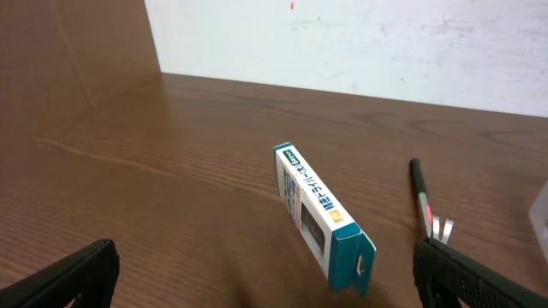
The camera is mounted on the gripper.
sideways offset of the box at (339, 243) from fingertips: 0.048 m to the right
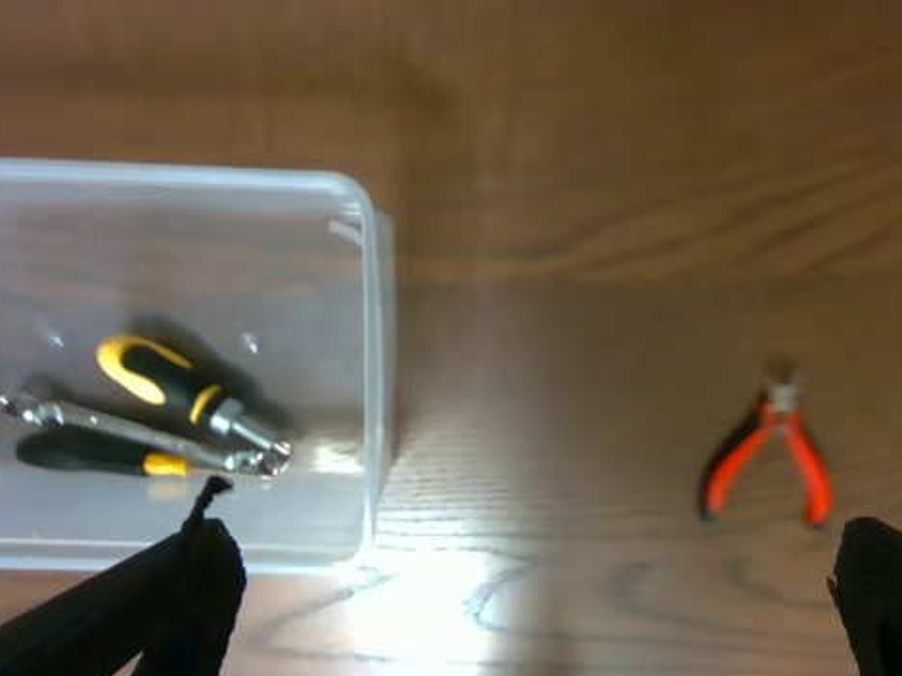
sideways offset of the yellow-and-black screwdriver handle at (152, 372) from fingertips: 0.220 m to the left
